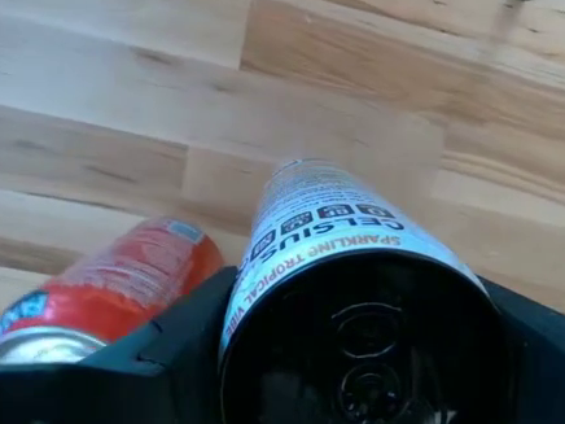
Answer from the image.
What's the z-distance of the spot at (157, 23) from the camera? Reply in plain English.
Answer: The spot at (157, 23) sits about 22.3 centimetres away.
How far is the spot at (419, 104) located from the spot at (529, 241)? Reply in plain English.
Answer: I get 10.9 centimetres.
what is distance of the spot at (419, 104) to the camera
Reply in plain English.
Answer: It's about 22.9 centimetres away.
Work out how far the spot at (529, 241) is from the camera's viewpoint. Reply in plain English.
Answer: About 24.3 centimetres from the camera.
the depth at the spot at (227, 148)? Reply in plain English.
Answer: 23.5 centimetres.
